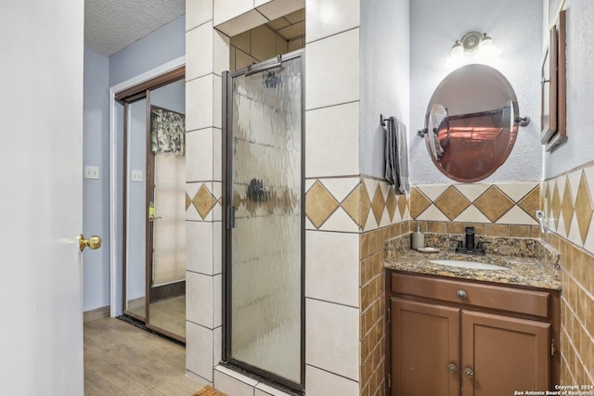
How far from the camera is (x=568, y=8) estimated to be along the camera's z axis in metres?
1.16

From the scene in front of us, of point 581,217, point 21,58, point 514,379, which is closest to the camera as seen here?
point 21,58

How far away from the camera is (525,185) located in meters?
1.80

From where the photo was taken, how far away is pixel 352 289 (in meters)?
1.36

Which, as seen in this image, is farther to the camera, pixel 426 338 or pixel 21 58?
pixel 426 338

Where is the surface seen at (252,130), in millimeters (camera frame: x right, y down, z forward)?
(-258, -397, 1780)

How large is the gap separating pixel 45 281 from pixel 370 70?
149cm

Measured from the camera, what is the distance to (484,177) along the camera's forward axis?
76.0 inches

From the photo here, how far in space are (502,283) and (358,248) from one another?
0.69 metres

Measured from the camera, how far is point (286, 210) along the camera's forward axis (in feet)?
5.46

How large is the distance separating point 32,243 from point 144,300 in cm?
256

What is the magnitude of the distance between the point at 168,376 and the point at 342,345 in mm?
1284

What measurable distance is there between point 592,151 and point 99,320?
360 centimetres

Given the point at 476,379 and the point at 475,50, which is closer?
the point at 476,379

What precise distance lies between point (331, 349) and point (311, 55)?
55.1 inches

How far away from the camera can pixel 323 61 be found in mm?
1432

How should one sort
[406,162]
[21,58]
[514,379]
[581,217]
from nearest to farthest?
[21,58] → [581,217] → [514,379] → [406,162]

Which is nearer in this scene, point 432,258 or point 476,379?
point 476,379

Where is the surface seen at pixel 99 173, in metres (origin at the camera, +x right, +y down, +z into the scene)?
(-1.89, -0.23, 2.91)

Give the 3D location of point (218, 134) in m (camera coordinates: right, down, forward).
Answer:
(-0.48, -0.38, 1.85)

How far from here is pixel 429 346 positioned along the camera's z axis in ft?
5.08

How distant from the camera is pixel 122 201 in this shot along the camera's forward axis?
298 cm

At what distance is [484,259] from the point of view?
1.76 metres
